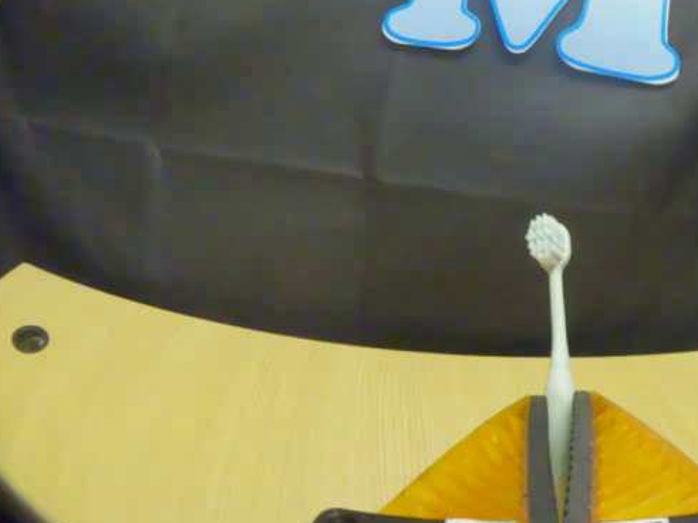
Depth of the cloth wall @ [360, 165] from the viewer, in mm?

Roughly 610 millimeters.

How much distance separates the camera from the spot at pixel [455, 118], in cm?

56 centimeters or so.

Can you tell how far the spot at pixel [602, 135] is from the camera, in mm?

Close to 505 millimeters.

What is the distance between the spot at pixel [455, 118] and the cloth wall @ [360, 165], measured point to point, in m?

It comes to 0.15 meters.

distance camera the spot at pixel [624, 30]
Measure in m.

Close to 0.45 meters.

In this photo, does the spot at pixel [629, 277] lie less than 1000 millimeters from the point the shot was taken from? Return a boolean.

True

